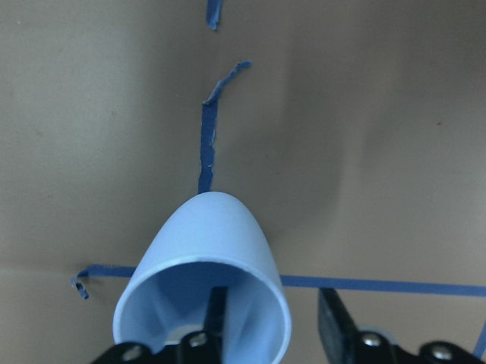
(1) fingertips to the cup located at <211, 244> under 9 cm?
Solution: yes
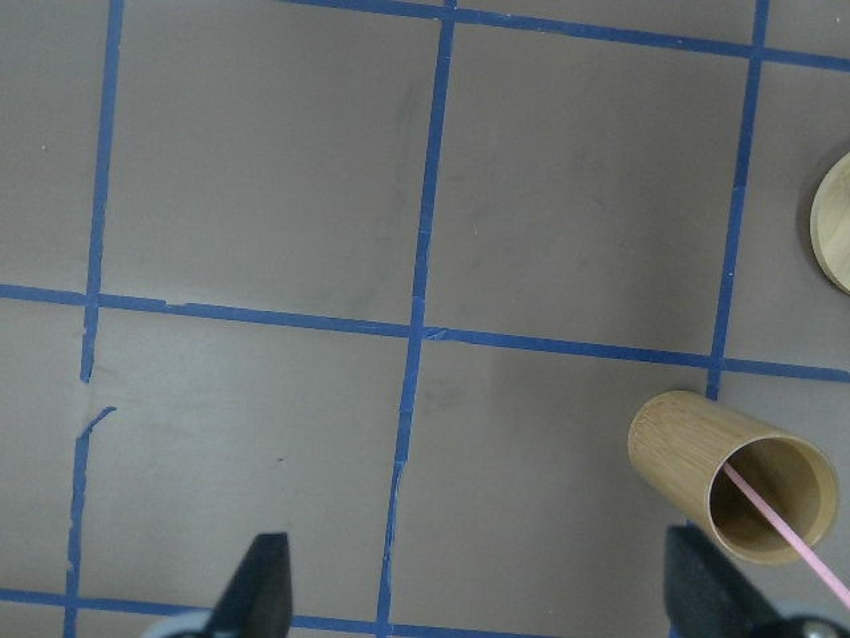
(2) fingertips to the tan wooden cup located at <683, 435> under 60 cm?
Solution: yes
